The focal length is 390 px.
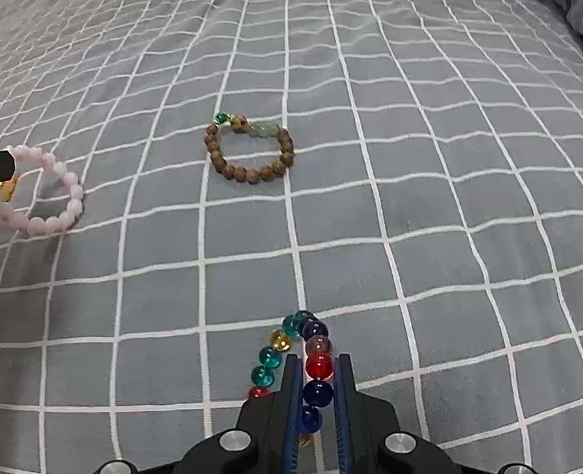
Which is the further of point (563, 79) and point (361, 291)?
point (563, 79)

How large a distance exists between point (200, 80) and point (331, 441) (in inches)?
11.25

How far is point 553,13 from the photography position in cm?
39.9

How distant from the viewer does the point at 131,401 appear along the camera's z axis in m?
0.164

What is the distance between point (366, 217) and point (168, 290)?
11.4 centimetres

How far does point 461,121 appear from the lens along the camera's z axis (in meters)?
0.250

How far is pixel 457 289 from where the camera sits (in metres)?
0.182

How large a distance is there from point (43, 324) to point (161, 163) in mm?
128

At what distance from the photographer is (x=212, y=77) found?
0.305 meters

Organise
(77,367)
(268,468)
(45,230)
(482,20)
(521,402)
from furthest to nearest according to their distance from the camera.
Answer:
1. (482,20)
2. (45,230)
3. (77,367)
4. (521,402)
5. (268,468)

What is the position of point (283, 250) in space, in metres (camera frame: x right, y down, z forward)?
(-0.004, 0.007, 0.202)

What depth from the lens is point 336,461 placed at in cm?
14.6

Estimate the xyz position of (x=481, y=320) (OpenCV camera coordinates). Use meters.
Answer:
(0.095, 0.041, 0.172)

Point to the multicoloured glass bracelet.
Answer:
(299, 348)

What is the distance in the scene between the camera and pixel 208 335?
180mm

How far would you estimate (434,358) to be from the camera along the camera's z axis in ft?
0.541

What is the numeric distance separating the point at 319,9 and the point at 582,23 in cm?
32.9

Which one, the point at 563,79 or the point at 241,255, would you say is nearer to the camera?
the point at 241,255
